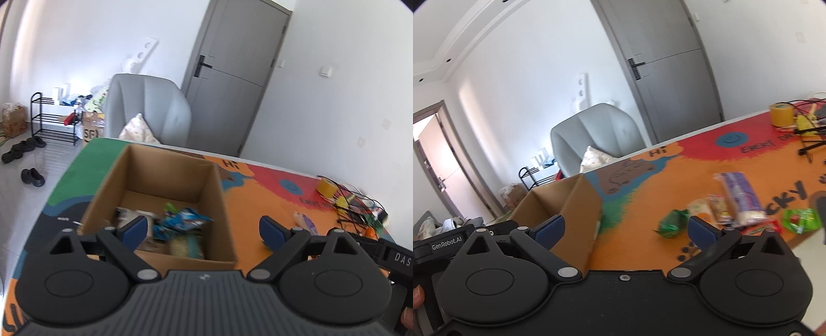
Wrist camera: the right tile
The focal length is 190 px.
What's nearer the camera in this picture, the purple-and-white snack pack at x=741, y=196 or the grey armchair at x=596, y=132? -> the purple-and-white snack pack
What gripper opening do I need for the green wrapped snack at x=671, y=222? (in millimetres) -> 56 millimetres
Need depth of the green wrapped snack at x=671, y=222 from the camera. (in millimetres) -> 269 millimetres
